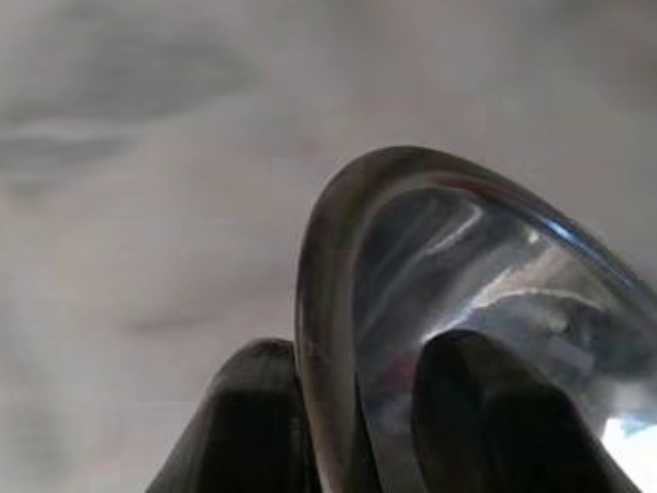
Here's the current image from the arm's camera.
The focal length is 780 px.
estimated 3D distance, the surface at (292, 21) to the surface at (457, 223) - 0.71 m
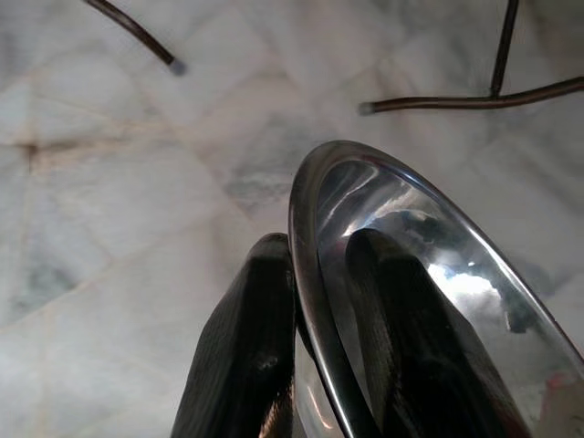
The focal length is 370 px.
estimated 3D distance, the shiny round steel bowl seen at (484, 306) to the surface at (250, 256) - 0.16 m
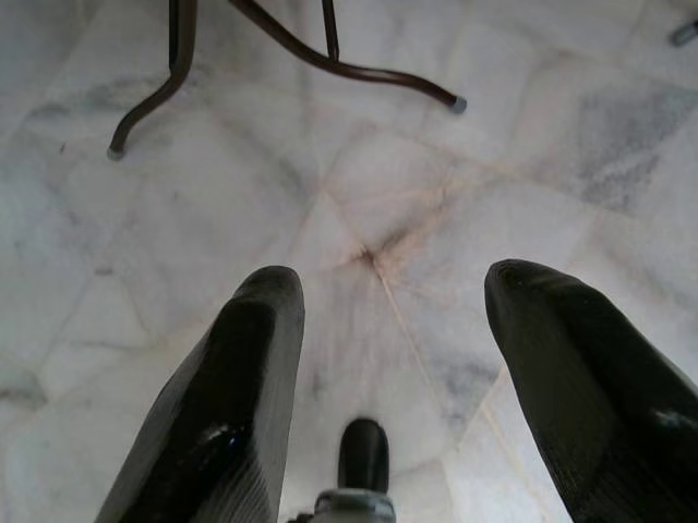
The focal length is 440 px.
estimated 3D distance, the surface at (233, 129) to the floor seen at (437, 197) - 0.41 m
